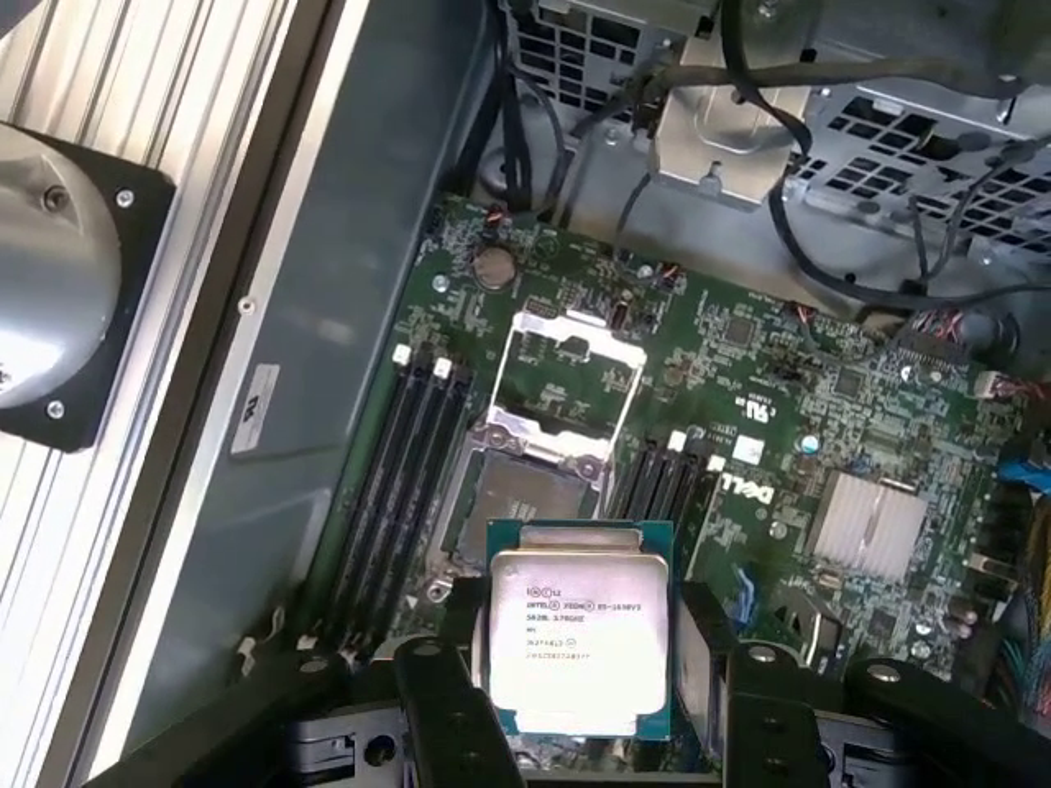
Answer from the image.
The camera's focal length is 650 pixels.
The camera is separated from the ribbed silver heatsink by 302 mm.
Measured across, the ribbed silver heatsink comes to 46 mm.
